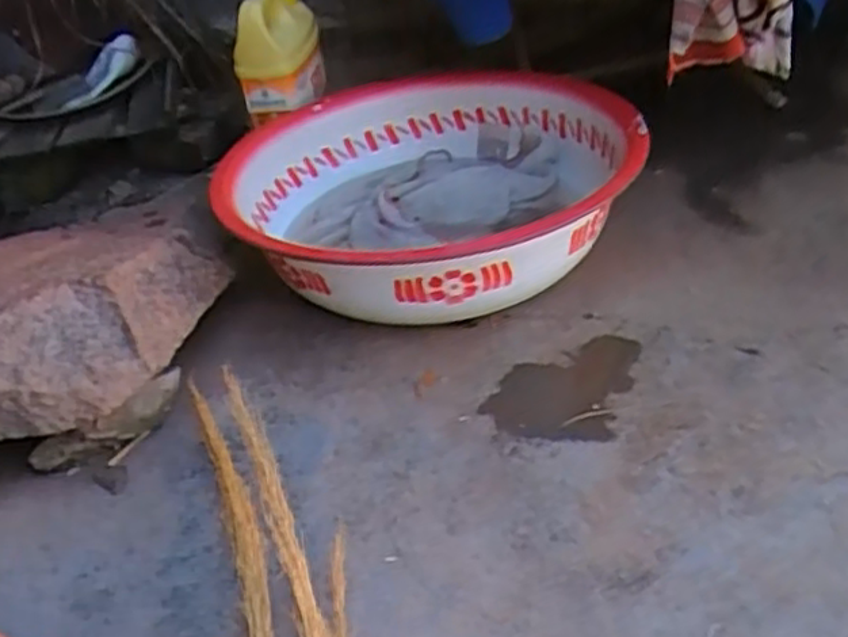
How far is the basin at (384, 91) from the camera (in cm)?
80.1
